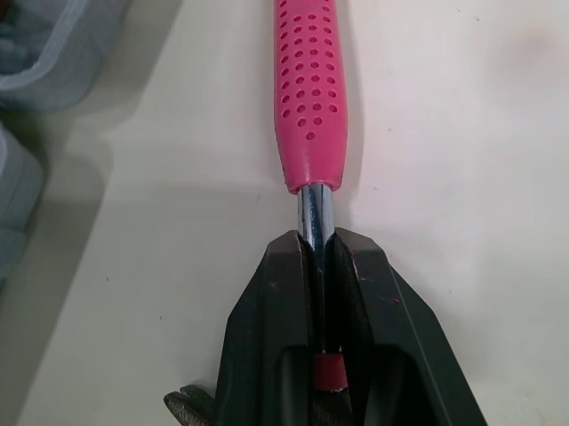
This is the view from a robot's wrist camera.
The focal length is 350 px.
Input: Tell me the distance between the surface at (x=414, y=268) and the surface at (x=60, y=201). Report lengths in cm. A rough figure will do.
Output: 10 cm.
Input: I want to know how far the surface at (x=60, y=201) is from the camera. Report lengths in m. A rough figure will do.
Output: 0.10 m.
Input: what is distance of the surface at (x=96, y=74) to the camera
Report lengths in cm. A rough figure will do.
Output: 11 cm.
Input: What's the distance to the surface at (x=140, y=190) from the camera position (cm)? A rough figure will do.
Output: 10 cm.
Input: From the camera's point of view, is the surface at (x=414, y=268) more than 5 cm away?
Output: Yes.
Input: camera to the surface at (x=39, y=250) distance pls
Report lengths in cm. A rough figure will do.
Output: 10 cm.
